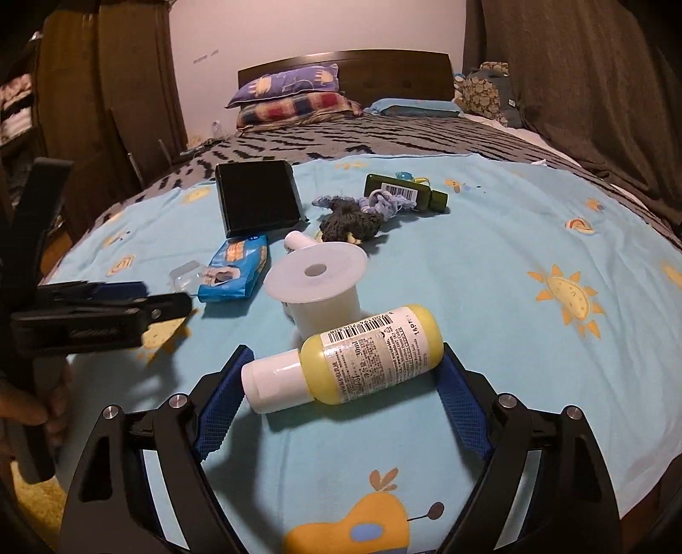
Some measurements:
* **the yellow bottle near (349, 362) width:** 1.1 in
